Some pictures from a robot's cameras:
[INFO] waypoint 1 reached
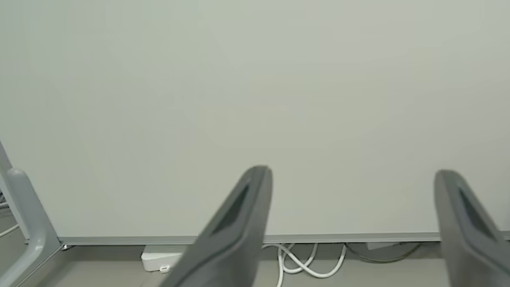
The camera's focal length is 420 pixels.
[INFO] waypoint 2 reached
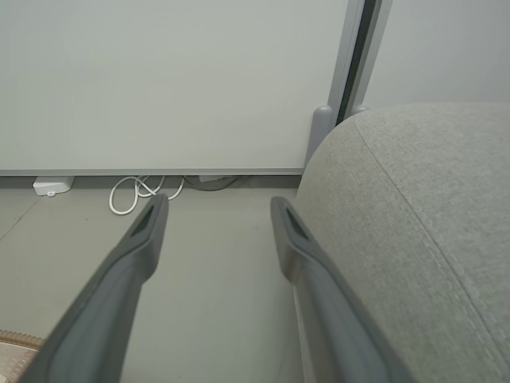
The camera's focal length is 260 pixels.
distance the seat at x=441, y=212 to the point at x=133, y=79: 56 centimetres
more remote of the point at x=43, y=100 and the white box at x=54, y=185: the white box at x=54, y=185
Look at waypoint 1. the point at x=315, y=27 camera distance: 62 centimetres
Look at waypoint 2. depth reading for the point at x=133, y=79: 51 centimetres
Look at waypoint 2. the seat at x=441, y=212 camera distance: 18 centimetres
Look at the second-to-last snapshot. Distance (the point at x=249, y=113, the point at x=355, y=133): 18 centimetres
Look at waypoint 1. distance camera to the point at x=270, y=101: 70 centimetres
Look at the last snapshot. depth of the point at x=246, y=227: 63 centimetres
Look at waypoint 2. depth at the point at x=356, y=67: 55 centimetres
